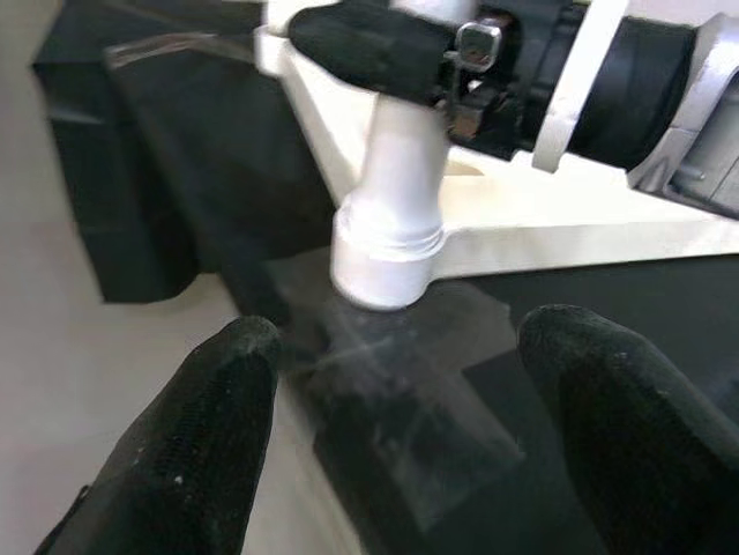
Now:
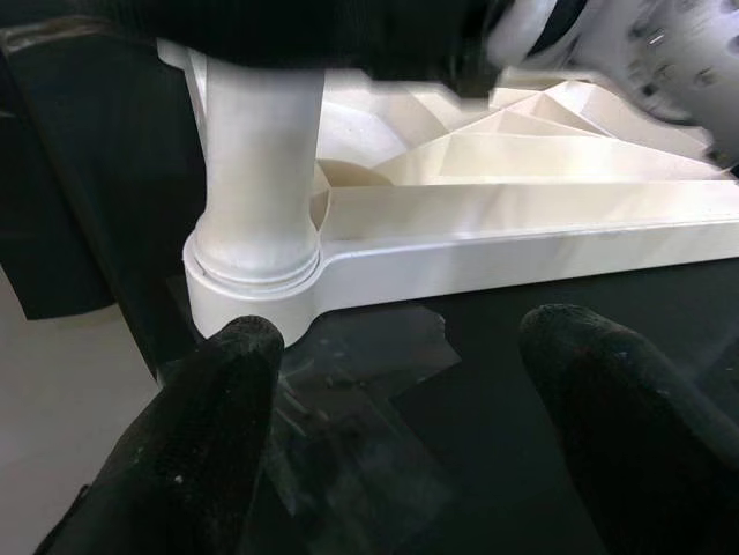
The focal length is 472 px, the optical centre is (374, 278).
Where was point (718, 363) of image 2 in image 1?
out of view
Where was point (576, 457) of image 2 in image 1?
on the gripper
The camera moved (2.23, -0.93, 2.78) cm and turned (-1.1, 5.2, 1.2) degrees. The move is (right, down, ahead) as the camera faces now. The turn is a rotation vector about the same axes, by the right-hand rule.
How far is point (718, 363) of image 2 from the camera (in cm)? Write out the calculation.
Match in image 1: out of view, so can't triangulate
Depth ≈ 28.3 cm
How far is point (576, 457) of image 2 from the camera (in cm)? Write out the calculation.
Match in image 1: it moves with the camera, so can't triangulate
Depth ≈ 7.8 cm
